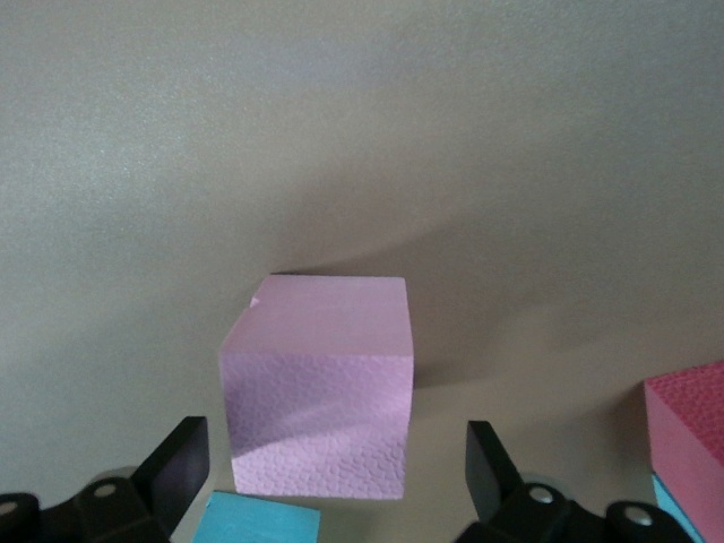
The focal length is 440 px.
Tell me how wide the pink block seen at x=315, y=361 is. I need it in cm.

5.8 centimetres

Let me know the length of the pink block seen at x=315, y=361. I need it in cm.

8.2 centimetres

